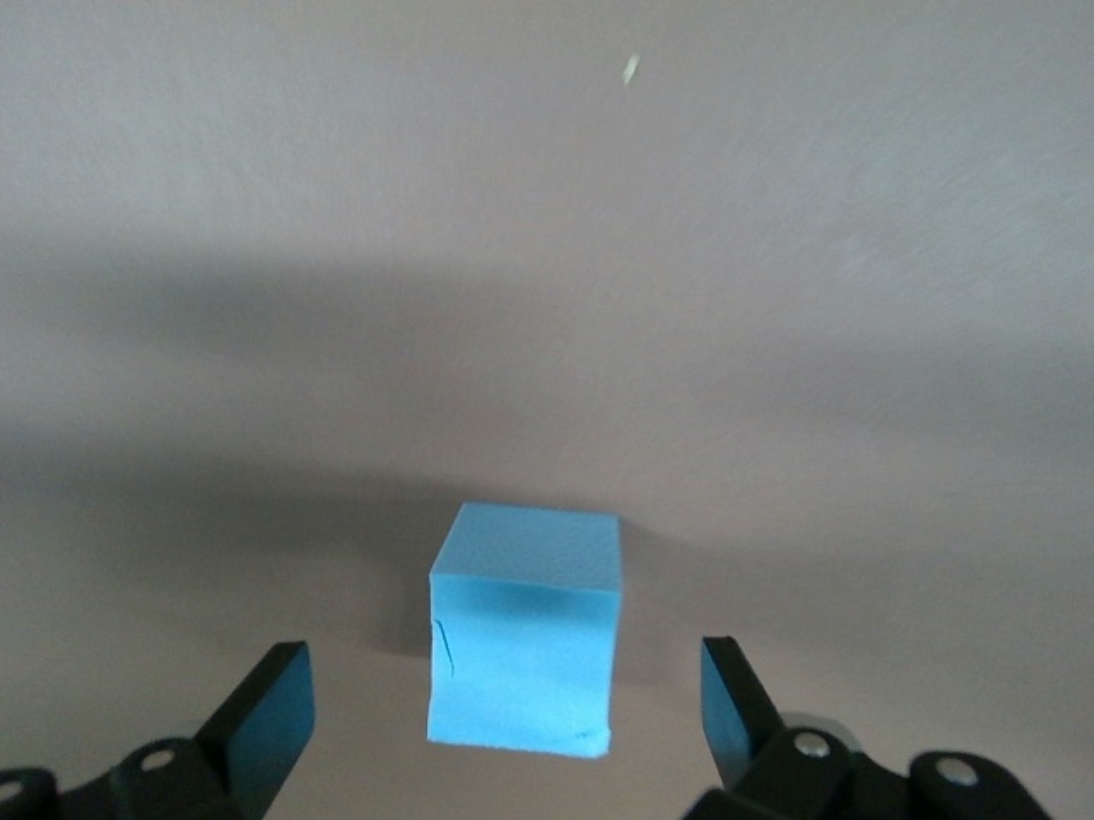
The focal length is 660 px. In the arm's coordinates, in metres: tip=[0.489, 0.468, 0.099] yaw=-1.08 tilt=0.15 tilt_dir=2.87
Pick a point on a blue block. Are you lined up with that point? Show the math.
Blue block: pixel (525, 581)
Where the gripper would land: (525, 588)
Error right in the picture ≈ 0.000 m
Error up in the picture ≈ 0.002 m
Picture right, in the arm's axes = (cos(yaw), sin(yaw)) = (cos(-1.08), sin(-1.08)) = (0.471, -0.882)
Picture up, in the arm's axes = (-sin(yaw), cos(yaw)) = (0.882, 0.471)
Move = error right × picture right + error up × picture up = 0.000 × (0.471, -0.882) + 0.002 × (0.882, 0.471) = (0.002, 0.001) m
New position = tip + move = (0.489, 0.468) + (0.002, 0.001) = (0.491, 0.469) m
Length of the move = √(0.002² + 0.001²) = 0.002 m
Lined up (within 0.02 m)? 0.002 < 0.02, so yes
